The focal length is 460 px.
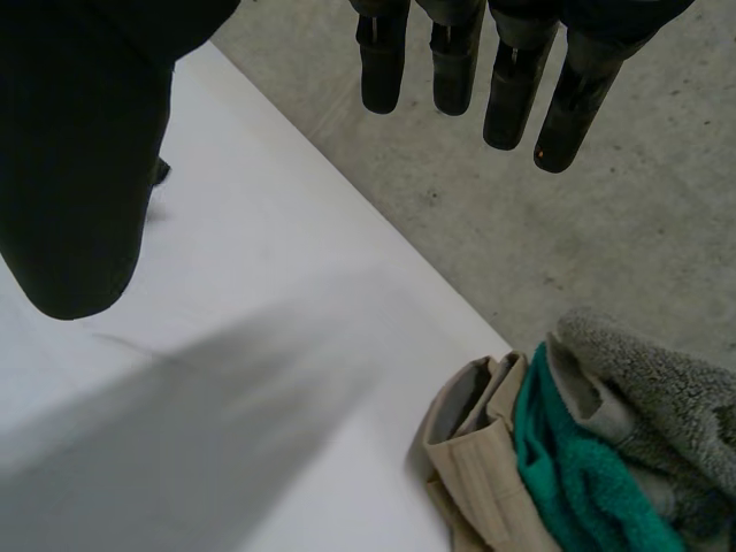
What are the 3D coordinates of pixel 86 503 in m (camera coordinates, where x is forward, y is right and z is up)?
(0.161, -0.100, -0.083)

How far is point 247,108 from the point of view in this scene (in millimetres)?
618

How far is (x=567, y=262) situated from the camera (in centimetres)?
61.8

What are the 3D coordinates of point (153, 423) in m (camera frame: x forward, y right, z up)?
(0.200, -0.093, -0.067)

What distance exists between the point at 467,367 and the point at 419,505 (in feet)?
0.552

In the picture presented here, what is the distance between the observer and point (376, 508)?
0.253m

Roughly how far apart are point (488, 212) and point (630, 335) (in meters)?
0.387

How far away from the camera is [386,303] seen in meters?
0.465

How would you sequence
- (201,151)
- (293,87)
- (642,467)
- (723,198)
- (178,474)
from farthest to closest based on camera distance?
(293,87) > (723,198) > (201,151) > (642,467) > (178,474)

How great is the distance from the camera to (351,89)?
26.96 inches

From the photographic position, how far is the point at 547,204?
2.016ft

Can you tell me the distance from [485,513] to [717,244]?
1.661 ft

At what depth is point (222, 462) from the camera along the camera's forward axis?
0.209 m

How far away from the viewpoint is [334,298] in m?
0.392

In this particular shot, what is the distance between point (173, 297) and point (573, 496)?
246 mm

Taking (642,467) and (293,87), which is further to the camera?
(293,87)

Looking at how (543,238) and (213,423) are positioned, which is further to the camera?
(543,238)

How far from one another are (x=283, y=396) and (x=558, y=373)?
195 mm

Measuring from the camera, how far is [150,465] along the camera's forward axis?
186 millimetres

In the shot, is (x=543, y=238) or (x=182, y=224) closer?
(x=182, y=224)

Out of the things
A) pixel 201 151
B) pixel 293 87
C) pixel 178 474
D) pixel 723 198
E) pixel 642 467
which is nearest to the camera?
pixel 178 474

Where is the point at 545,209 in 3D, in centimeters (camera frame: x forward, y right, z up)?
(61.7, 24.8, 8.5)

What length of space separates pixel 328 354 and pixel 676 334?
19.88 inches
